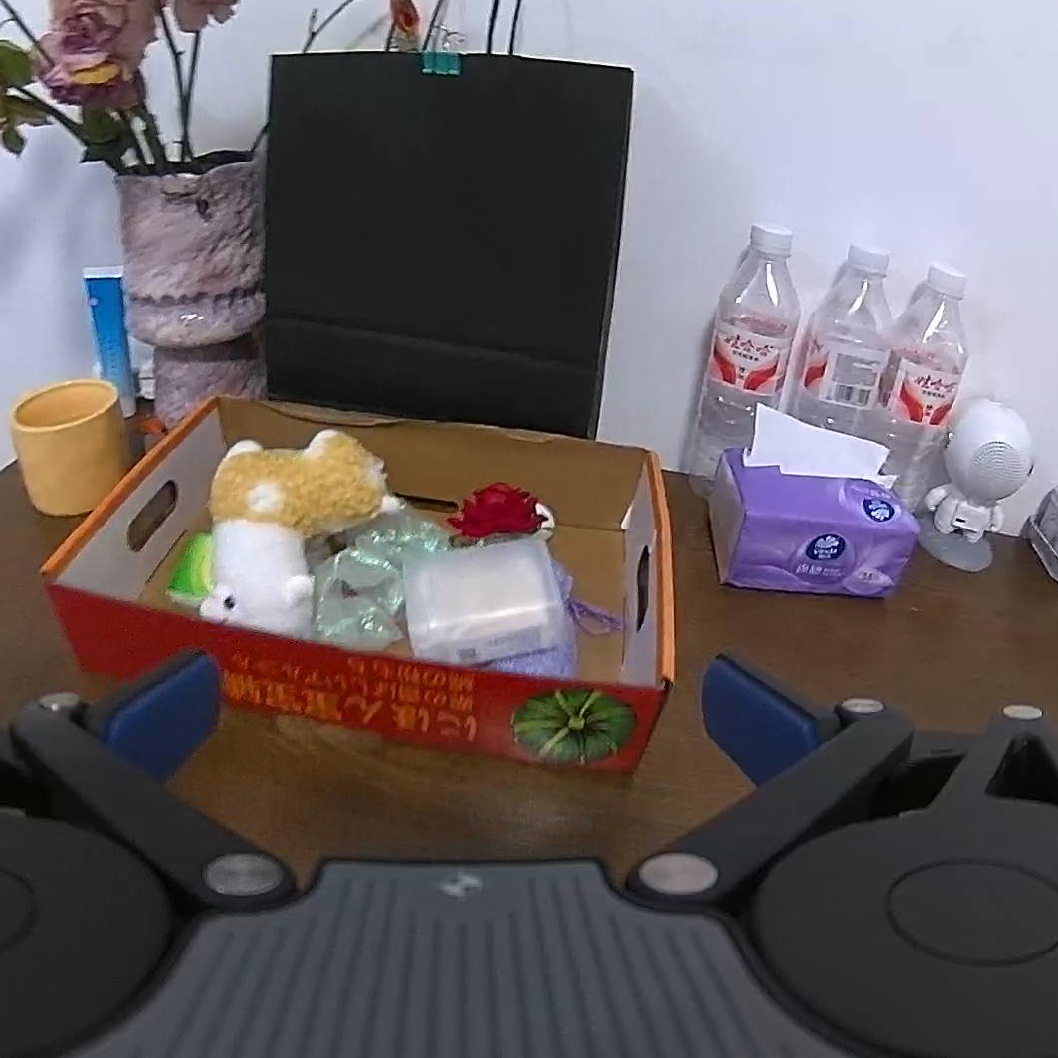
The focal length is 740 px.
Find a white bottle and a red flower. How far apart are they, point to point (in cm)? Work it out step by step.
White bottle: pixel (758, 305), depth ≈ 51.0 cm
Red flower: pixel (499, 512), depth ≈ 45.0 cm
Gap in the image plane ≈ 24.8 cm
Depth gap = 51.0 − 45.0 = 6.0 cm
Straight-line distance = √(gap in the image plane² + depth gap²) = √(24.8² + 6.0²) = 25.5 cm
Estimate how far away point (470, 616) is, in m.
0.393
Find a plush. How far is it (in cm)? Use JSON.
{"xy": [272, 503], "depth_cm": 41.0}
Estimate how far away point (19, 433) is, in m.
0.494
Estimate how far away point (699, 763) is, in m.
0.364
